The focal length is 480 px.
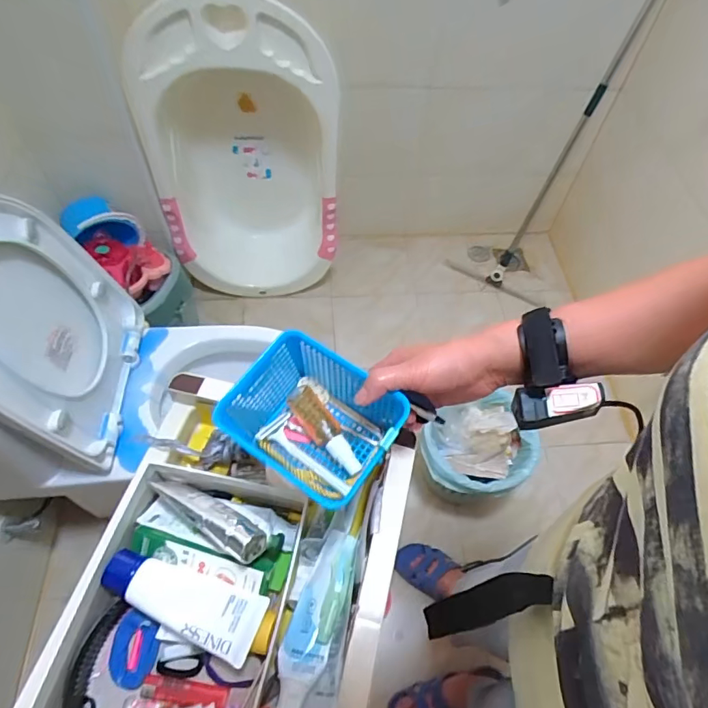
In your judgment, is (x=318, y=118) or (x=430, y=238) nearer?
(x=318, y=118)

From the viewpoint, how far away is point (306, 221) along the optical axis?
178.0cm

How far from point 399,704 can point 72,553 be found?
2.817 ft

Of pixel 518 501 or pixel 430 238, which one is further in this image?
pixel 430 238

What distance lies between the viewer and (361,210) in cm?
178.8

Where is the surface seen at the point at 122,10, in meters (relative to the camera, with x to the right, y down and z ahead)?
(-0.615, -0.918, 1.308)

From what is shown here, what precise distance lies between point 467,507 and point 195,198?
4.195 feet

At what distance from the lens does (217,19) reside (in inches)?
41.61

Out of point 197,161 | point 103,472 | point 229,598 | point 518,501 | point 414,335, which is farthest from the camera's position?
point 414,335

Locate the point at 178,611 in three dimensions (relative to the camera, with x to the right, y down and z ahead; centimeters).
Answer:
(-16.0, 23.5, 44.0)

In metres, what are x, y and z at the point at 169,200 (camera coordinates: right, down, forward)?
(-0.533, -0.443, 1.406)

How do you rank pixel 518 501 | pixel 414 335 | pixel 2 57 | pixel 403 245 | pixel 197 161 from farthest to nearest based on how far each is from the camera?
1. pixel 403 245
2. pixel 414 335
3. pixel 197 161
4. pixel 518 501
5. pixel 2 57

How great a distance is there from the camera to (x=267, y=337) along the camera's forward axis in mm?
1133

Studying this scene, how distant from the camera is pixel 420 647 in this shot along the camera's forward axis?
110.4 centimetres

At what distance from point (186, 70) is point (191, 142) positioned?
0.277 meters

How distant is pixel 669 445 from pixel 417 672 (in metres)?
1.116

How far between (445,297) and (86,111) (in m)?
1.180

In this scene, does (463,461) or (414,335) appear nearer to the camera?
(463,461)

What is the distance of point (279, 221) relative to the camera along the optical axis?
1755 millimetres

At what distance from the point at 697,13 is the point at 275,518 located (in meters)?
1.738

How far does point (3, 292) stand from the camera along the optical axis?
0.756 metres

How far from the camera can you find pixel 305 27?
3.606 ft

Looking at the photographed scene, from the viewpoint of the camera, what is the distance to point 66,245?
0.874m
